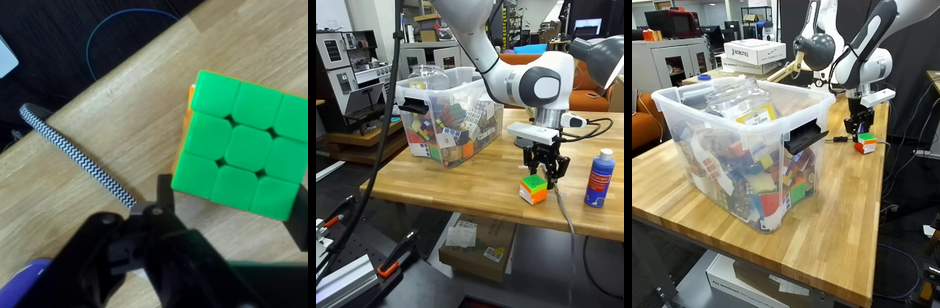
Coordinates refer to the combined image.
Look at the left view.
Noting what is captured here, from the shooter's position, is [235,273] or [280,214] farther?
[280,214]

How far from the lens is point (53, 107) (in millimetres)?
968

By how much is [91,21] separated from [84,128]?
0.800 m

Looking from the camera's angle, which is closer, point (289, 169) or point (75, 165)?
point (289, 169)

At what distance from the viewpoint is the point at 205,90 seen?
0.138 m

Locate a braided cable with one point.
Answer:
(77, 158)

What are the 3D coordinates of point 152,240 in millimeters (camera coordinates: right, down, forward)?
(0, 30, 110)

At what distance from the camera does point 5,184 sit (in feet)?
0.725

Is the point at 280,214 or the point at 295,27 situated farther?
the point at 295,27

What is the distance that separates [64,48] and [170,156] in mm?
836

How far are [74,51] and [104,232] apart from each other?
35.74 inches

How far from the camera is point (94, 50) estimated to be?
3.027ft

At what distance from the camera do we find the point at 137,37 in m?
0.901

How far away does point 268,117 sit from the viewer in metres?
0.137

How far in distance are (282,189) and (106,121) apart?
115mm

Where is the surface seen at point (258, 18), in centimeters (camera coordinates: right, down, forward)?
(6.1, -7.9, 18.0)

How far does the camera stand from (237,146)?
0.141 m

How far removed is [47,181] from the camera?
216 millimetres
